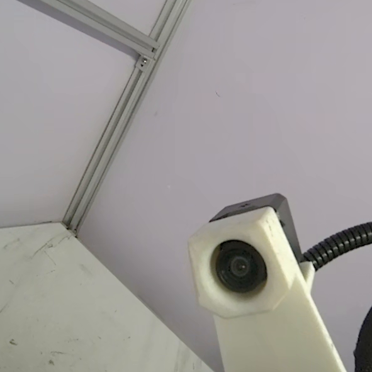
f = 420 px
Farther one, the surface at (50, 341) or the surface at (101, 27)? the surface at (101, 27)
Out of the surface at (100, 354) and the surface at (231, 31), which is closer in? the surface at (100, 354)
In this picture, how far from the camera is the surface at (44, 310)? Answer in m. approximately 0.650m
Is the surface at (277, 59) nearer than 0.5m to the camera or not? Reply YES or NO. NO
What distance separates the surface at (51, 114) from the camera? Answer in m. approximately 0.758m
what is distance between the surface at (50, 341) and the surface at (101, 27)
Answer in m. approximately 0.458m
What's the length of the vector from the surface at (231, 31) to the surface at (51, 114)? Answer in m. approximately 0.354m
